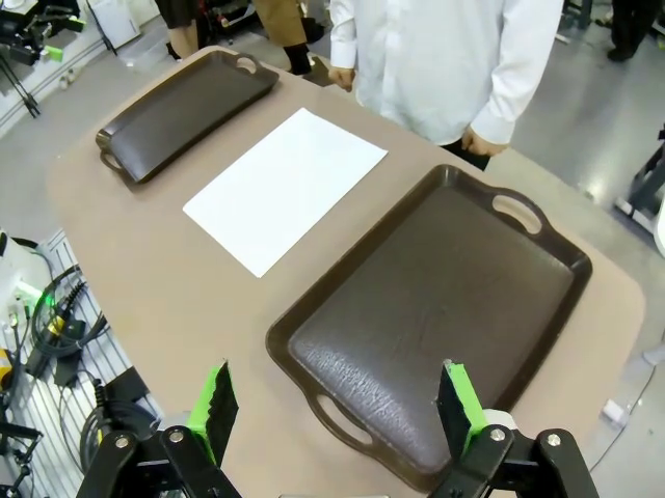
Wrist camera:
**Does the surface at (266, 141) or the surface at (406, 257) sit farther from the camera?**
The surface at (266, 141) is further away.

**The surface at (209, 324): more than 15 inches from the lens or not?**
yes

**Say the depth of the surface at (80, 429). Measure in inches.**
Depth: 22.4 inches.

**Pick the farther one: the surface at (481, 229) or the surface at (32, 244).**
I'd go with the surface at (32, 244).

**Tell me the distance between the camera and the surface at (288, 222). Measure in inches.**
Roughly 22.3 inches.

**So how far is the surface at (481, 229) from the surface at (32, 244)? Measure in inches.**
I'd say 41.9 inches.

